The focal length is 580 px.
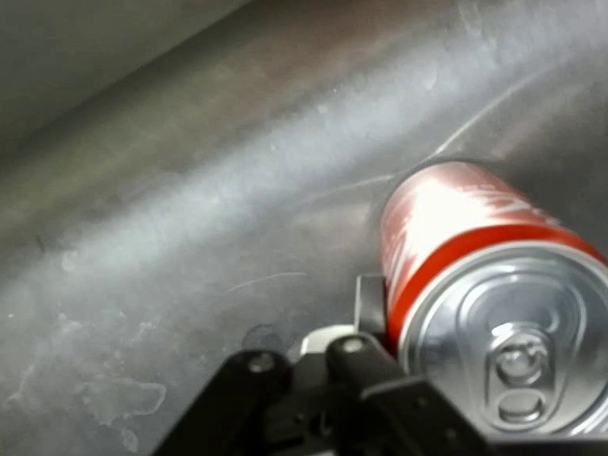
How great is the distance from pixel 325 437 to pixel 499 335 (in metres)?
0.045

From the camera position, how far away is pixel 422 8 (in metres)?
0.195

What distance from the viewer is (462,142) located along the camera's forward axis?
20.4cm

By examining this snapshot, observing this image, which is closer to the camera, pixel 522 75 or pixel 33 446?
pixel 522 75

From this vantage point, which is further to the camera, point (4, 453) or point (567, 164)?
point (4, 453)

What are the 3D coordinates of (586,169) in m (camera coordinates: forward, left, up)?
(0.200, -0.101, 0.021)

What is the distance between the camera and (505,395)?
130mm

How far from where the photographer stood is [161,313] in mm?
232

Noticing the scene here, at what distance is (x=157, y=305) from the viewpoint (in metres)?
0.231

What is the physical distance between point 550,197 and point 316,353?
0.121m

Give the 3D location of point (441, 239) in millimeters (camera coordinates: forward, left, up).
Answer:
(138, -33, -3)

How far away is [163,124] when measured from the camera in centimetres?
21.2

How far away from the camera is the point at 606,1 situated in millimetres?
186

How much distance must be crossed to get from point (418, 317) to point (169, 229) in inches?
4.81

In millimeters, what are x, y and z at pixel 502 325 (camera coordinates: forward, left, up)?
(128, -45, -22)

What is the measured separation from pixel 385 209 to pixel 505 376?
93 millimetres

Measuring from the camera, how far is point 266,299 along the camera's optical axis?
0.226 metres

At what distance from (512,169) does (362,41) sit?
0.069 metres

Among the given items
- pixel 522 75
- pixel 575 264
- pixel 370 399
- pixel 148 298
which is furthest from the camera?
pixel 148 298

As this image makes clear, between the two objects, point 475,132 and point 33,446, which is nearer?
point 475,132

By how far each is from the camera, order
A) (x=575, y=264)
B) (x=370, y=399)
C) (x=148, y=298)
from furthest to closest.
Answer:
(x=148, y=298) → (x=575, y=264) → (x=370, y=399)

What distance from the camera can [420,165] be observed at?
0.207m

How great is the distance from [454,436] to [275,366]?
42 mm
